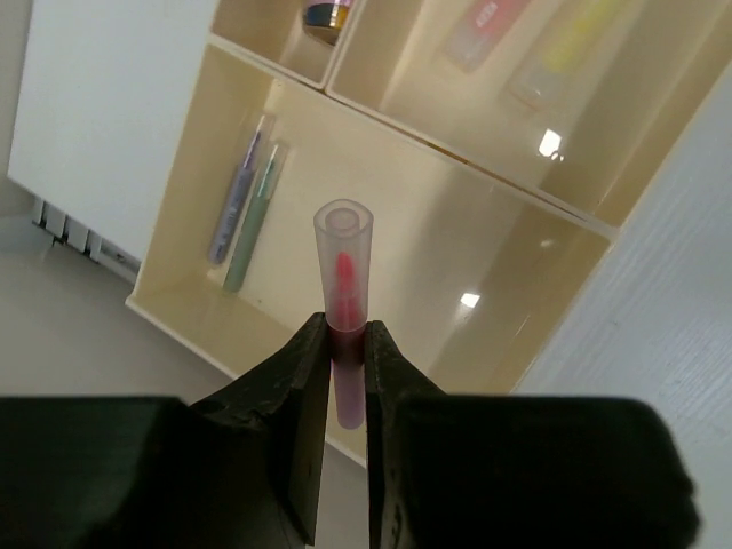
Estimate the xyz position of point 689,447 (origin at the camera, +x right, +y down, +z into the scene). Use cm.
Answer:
(18.8, 9.8, 25.8)

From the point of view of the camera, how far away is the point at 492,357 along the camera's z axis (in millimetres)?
283

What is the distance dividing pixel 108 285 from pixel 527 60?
38.6cm

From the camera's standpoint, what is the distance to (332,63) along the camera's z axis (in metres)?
0.21

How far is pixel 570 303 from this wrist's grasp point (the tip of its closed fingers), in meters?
0.11

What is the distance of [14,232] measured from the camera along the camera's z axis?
420 mm

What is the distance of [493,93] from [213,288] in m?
0.23

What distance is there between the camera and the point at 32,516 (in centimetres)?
2.9

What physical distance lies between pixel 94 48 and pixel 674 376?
46.1 cm

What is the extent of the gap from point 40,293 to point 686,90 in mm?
464

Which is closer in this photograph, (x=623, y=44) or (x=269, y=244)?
(x=623, y=44)

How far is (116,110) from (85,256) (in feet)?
0.49

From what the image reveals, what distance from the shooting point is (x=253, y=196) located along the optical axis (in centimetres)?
31.2

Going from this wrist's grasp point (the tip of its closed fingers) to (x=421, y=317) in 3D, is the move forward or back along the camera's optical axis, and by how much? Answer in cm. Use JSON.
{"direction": "forward", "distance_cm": 14.5}

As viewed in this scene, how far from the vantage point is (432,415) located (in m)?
0.03

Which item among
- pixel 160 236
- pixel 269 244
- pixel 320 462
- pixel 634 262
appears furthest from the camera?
pixel 269 244

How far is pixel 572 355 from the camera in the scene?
0.27m

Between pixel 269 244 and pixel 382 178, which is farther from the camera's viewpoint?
pixel 269 244

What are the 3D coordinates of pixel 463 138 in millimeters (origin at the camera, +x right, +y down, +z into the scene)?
(57, -82, 263)

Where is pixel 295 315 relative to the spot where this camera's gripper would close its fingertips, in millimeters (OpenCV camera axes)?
(-45, 10, 175)

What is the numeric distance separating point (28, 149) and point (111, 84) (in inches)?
4.47

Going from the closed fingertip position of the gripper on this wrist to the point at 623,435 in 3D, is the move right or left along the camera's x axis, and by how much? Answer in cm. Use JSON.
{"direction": "right", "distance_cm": 2.5}

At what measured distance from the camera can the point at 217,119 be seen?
266mm

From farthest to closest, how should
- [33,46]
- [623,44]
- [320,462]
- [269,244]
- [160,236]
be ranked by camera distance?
[33,46] → [269,244] → [160,236] → [623,44] → [320,462]

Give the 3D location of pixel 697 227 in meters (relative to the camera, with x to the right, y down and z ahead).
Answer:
(0.176, -0.028, 0.237)

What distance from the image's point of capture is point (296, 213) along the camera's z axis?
310mm

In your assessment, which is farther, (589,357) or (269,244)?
(269,244)
